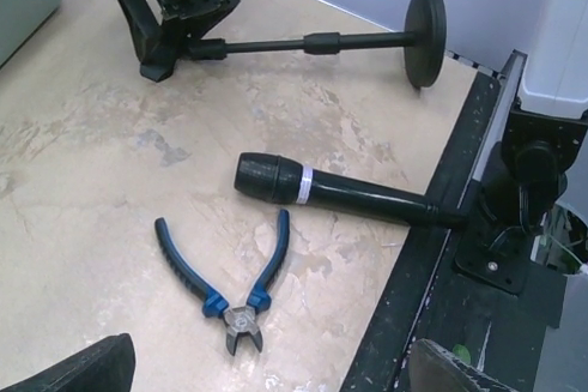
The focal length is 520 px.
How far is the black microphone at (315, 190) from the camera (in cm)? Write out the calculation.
Physical size ~ 22.2 cm
Opposite edges: (237, 169), (453, 228)
Size in the image = sqrt((453 - 237)**2 + (228 - 169)**2) = 224 px
Depth = focal length * physical size / size in the image = 520 * 22.2 / 224 = 51.5 cm
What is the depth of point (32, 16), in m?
0.560
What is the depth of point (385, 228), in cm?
52.0
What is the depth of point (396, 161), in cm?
57.3
